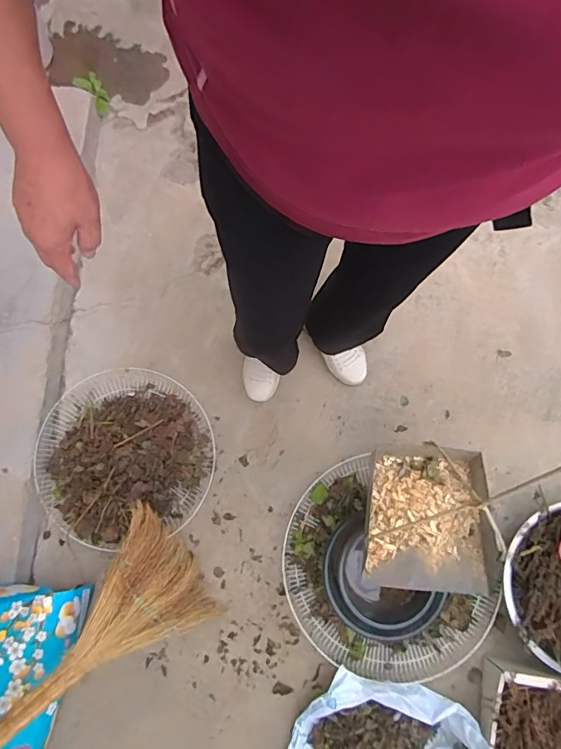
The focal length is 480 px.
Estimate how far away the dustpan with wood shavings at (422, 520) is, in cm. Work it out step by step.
Opposite edges: (428, 445), (428, 591)
Real size ~ 28.1 cm
Size in the image = 591 - 445 = 146 px
Distance = focal length * real size / size in the image = 480 * 28.1 / 146 = 92.4 cm
